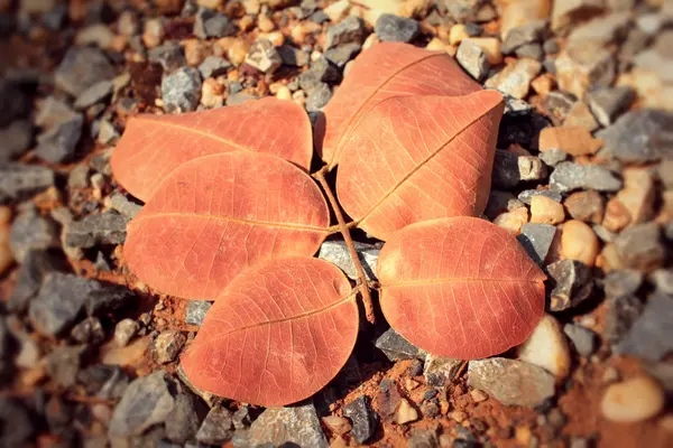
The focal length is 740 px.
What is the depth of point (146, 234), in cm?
18.9
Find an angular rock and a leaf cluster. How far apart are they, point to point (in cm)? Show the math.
Angular rock: at (512, 381), depth ≈ 18.0 cm
Leaf cluster: at (280, 222), depth ≈ 18.9 cm
Difference across the image ≈ 6.9 cm
Depth difference = 18.9 − 18.0 = 0.9 cm
Distance = √(difference across the image² + depth difference²) = √(6.9² + 0.9²) = 7.0 cm
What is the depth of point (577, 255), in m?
0.187
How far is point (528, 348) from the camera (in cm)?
18.2
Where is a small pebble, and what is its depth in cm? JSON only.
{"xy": [633, 400], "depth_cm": 15.3}
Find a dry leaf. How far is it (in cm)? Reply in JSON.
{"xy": [276, 333], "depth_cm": 17.6}
